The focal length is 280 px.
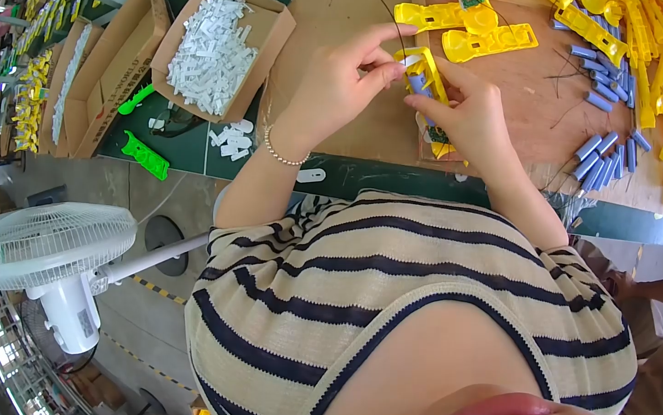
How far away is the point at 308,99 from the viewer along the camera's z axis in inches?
9.54

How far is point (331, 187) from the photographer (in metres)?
0.456

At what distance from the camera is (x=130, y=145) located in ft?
1.669

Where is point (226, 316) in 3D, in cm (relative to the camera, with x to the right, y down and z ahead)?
(-8.6, 8.7, 20.4)

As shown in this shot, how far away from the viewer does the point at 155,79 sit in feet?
1.379

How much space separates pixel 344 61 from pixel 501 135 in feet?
0.561

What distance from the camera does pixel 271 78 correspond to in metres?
0.431

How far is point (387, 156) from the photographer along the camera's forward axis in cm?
41.9

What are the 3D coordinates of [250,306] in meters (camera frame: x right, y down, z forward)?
(-0.068, 0.080, 0.214)

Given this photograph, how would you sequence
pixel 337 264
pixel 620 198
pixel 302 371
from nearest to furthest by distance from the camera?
pixel 302 371 < pixel 337 264 < pixel 620 198

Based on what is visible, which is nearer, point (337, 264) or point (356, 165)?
point (337, 264)

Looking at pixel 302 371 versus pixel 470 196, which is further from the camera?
pixel 470 196

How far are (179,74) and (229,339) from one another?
45.9 centimetres

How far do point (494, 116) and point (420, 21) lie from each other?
21.0 centimetres

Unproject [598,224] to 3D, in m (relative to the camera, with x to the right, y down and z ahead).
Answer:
(0.504, 0.044, 0.354)

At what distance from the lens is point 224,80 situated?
417mm

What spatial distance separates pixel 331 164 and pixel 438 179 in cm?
17.1

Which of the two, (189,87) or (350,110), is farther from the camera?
(189,87)

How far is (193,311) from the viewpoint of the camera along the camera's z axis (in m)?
0.219

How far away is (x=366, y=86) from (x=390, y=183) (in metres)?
0.211

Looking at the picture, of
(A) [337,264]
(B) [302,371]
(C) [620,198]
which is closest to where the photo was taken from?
(B) [302,371]

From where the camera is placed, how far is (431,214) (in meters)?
0.272

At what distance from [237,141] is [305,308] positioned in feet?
1.156
